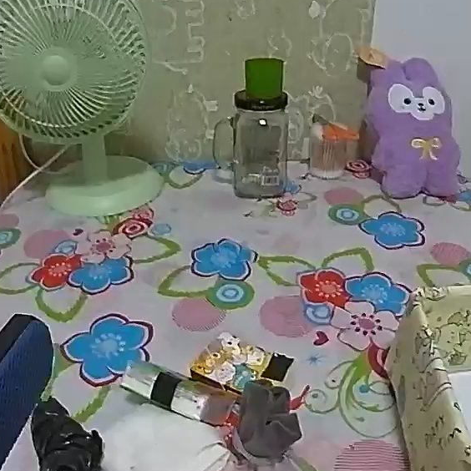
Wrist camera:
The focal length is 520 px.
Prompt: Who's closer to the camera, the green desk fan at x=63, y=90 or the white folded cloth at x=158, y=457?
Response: the white folded cloth

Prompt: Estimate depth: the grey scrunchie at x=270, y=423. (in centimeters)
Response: I'd say 30.7cm.

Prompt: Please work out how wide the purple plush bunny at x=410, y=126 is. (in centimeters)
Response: Probably around 13.5cm.

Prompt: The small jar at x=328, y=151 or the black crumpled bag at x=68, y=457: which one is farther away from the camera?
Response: The small jar is the farther one.

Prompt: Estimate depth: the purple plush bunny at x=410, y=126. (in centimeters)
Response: The depth is 72.1cm.

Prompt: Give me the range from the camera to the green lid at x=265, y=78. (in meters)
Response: Around 0.669m.

